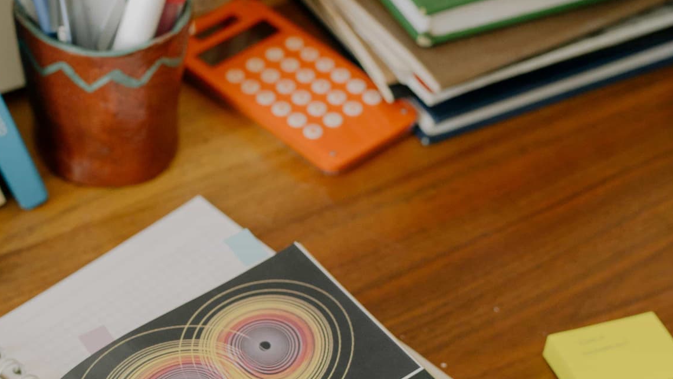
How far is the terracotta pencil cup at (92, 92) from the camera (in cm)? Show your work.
Endpoints: (16, 11), (160, 173)
Physical size ≈ 14.0 cm
Apparent size = √((160 − 16)² + (173 − 11)²) = 217 px
Focal length ≈ 1370 px
Depth = focal length × physical size / apparent size = 1370 × 14.0 / 217 = 88.4 cm
